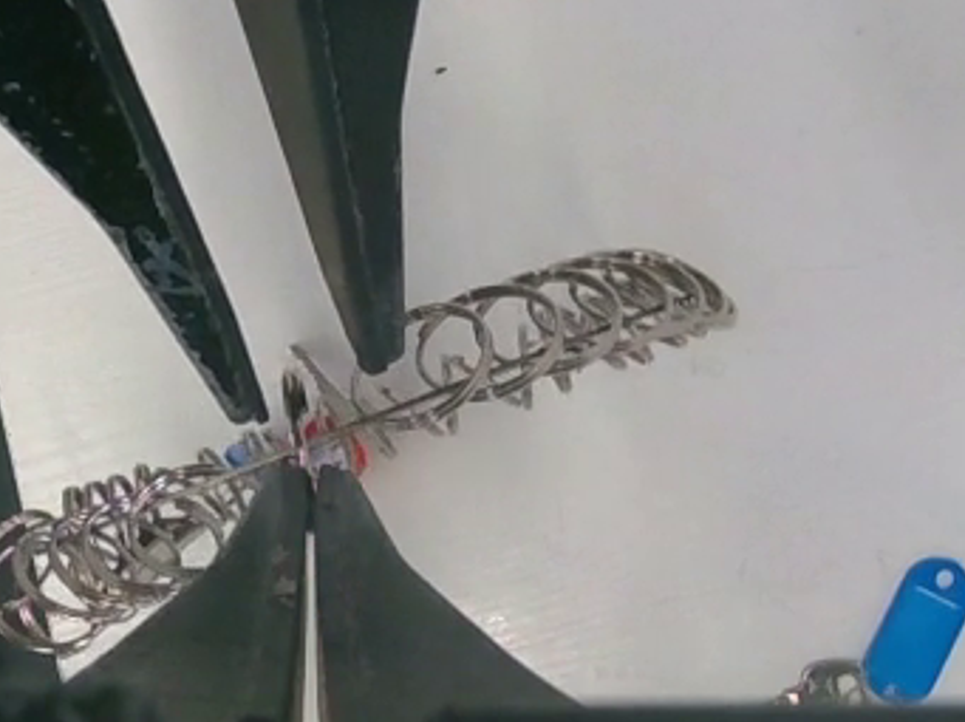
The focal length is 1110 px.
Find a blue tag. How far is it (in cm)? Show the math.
Location: (918, 635)
Edge pixels: (888, 614), (951, 646)
Span in pixels = √((951 − 888)² + (646 − 614)²) = 71 px
Actual span ≈ 2.1 cm
Distance = focal length × actual span ÷ span in pixels = 1110 × 2.1 ÷ 71 = 32.8 cm
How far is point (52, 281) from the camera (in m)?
0.372
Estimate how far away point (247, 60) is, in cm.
36.9
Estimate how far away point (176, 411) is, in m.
0.367
